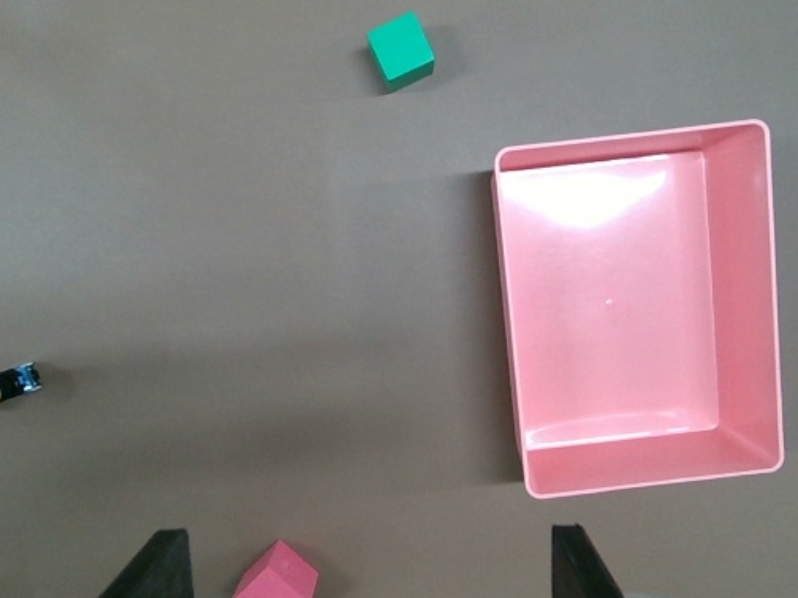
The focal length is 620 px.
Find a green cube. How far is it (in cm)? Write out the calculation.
Position in the image: (399, 45)
Edge pixels: (389, 21), (415, 81)
Span in pixels = sqrt((415 - 389)^2 + (81 - 21)^2) = 65 px
True span: about 5.8 cm
Depth = focal length * true span / span in pixels = 620 * 5.8 / 65 = 55.3 cm
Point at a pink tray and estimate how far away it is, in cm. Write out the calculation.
Position in the image: (635, 242)
Edge pixels: (507, 322), (775, 296)
Span in pixels = sqrt((775 - 507)^2 + (322 - 296)^2) = 269 px
True span: about 25.0 cm
Depth = focal length * true span / span in pixels = 620 * 25.0 / 269 = 57.6 cm
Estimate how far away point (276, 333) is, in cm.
65.0
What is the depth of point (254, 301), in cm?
64.6
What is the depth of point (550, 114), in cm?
62.3
